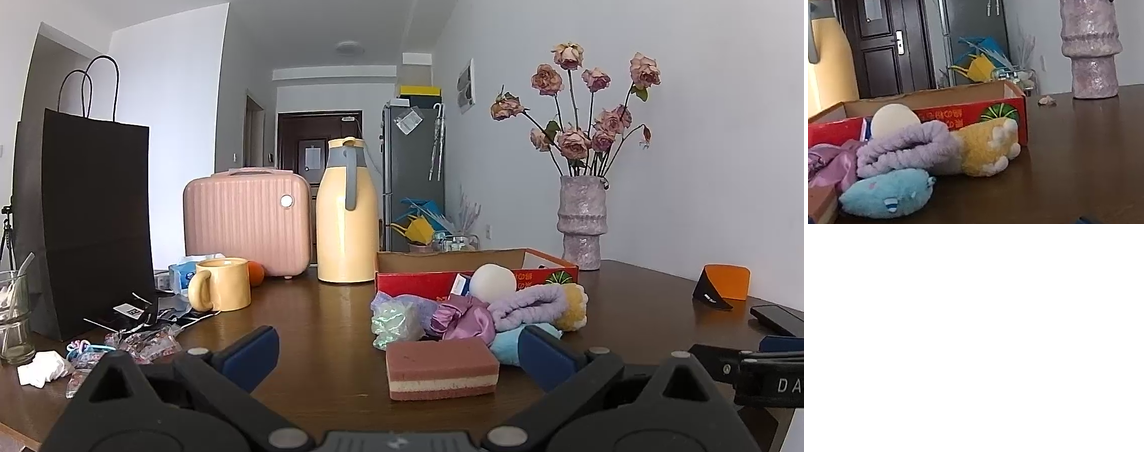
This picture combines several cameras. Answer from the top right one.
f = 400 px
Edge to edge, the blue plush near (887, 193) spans 0.04 m.
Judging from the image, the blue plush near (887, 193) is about 0.09 m long.
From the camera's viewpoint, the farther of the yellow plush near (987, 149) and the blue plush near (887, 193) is the yellow plush.
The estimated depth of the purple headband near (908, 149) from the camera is 0.39 m.
